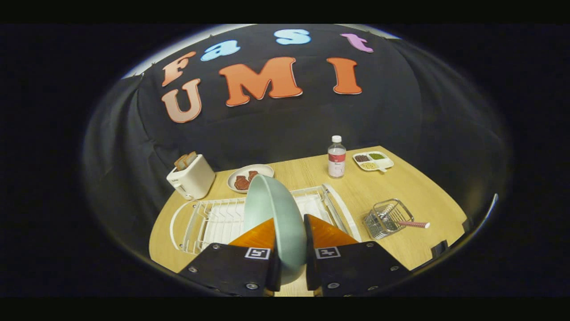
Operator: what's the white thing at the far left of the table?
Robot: It's a toaster with bread sticking out of the top.
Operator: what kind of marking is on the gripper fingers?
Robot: black and white square tags
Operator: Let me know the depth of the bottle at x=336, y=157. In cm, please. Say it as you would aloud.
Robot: Forty-six centimetres
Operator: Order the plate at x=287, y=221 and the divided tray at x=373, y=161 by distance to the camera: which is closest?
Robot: The plate
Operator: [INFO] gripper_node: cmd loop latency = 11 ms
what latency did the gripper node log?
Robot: The gripper node logged a command loop latency of 11 ms.
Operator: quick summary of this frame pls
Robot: A gripper holds a pale green dish over a wooden table with kitchen items on it, in front of a dark curtain with colourful letters.
